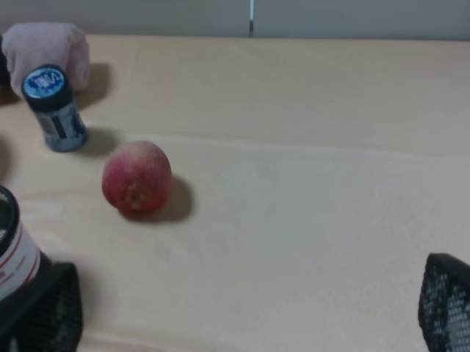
### From the camera's perspective, should a hand pushing the little bottle at (x=53, y=109) sideways toward the gripper start on its left or right side? Answer in JSON.
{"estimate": "left"}

### If the little bottle at (x=53, y=109) were nudged toward the picture's centre line, which way would it travel, right or left? Answer in JSON.
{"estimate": "right"}

### For the shortest reach from an image edge to the red peach at (x=137, y=177), should the arm enter from the right or left edge? Answer in JSON.
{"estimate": "left"}

